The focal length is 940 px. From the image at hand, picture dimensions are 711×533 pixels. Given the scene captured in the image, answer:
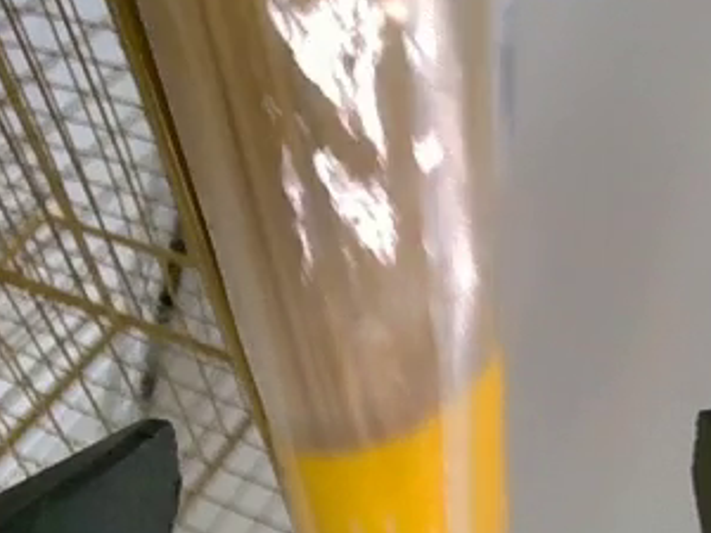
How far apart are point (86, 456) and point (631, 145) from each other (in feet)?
1.140

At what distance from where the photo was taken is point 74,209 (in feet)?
1.465

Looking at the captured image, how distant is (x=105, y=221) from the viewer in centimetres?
46.9

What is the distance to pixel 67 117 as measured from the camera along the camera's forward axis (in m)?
0.427

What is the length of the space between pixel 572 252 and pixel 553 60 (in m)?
0.091

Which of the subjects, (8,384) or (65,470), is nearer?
(65,470)

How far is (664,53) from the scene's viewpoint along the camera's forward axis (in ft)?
1.368

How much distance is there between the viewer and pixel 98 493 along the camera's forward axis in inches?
4.72

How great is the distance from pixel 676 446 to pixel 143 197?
0.285 metres

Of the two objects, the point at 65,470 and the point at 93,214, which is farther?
the point at 93,214

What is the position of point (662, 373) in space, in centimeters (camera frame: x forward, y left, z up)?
(41.5, -14.1, -4.9)

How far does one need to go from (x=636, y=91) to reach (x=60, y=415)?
0.324 meters

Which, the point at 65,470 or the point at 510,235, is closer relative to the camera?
the point at 65,470

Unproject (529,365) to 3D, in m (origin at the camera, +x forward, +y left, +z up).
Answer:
(0.445, -0.084, -0.048)

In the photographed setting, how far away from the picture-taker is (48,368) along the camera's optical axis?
1.546 ft

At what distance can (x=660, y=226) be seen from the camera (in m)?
0.417

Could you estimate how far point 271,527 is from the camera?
1.685 ft
